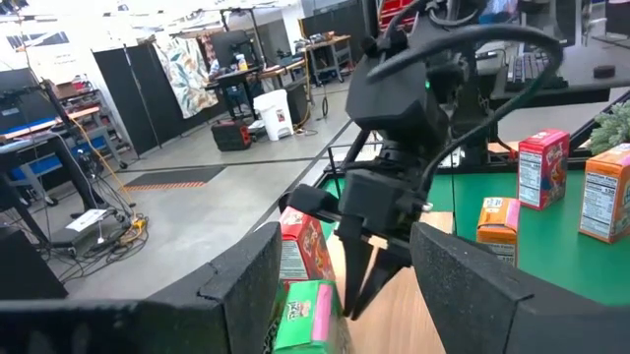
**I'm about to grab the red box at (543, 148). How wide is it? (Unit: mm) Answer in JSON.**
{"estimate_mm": 86}

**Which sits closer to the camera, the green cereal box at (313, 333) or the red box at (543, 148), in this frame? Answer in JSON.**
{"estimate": "green cereal box"}

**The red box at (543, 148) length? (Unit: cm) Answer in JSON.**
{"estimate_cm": 13.7}

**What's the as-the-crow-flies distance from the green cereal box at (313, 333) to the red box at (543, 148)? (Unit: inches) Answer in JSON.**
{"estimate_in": 19.1}

